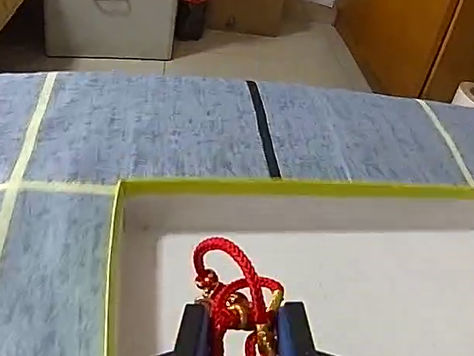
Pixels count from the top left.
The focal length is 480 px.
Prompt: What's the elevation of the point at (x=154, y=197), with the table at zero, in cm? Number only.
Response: 2.0

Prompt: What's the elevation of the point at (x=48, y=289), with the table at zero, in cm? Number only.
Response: 0.0

